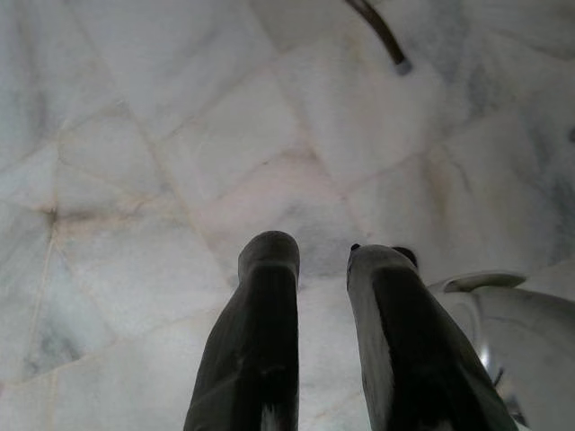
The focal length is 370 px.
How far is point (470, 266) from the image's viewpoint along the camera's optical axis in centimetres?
63.5

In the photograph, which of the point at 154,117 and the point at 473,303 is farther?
the point at 154,117

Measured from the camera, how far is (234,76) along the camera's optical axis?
0.669 meters

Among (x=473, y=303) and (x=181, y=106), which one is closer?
(x=473, y=303)

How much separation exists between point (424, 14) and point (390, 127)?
8.42 inches

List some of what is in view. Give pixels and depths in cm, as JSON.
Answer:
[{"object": "marble floor", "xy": [136, 136], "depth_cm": 68.0}]

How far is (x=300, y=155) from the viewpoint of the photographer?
0.657 m

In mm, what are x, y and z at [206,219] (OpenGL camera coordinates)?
(-155, -10, -667)

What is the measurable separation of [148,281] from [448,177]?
0.575 meters

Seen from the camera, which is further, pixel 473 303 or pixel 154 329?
pixel 154 329

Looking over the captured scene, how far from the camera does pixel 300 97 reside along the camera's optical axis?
25.98 inches

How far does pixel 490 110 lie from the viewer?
0.642 metres

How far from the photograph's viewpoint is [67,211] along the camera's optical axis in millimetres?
687

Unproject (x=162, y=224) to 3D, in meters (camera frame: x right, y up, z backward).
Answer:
(-0.238, -0.018, -0.673)

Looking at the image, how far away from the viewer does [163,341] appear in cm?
66.9

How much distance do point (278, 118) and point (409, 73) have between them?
0.815 feet

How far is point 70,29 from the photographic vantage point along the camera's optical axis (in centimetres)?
69.0

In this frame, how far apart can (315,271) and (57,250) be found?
489mm
